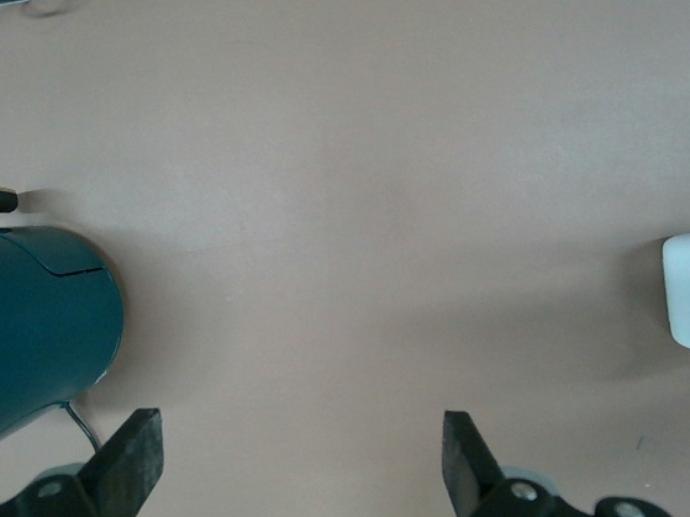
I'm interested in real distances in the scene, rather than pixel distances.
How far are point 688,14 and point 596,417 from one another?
1.708ft

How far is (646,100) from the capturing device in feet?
1.997

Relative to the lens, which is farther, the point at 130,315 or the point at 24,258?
the point at 130,315

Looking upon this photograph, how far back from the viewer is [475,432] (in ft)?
0.441

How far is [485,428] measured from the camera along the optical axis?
2.056ft

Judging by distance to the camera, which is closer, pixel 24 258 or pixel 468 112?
pixel 24 258

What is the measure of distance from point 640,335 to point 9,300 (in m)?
0.714

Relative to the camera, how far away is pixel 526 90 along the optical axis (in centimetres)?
60.7

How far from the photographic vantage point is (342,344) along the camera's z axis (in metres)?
0.621

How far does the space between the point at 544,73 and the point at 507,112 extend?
67 millimetres

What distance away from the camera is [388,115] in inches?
23.96

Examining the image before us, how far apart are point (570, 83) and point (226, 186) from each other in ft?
1.494

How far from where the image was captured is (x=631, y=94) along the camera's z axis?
0.608m

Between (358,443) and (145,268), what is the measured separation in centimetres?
36.2

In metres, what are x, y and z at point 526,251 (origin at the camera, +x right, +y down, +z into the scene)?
(0.232, -0.009, 0.617)

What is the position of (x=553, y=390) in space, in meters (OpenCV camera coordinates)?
(0.270, 0.172, 0.624)

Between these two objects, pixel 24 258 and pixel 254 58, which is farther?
pixel 254 58

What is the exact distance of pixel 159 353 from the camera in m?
0.621

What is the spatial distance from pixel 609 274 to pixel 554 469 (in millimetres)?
264

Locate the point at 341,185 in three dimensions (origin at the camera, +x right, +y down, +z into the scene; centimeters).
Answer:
(-0.5, -9.3, 61.2)

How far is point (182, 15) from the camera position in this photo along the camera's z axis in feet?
1.974
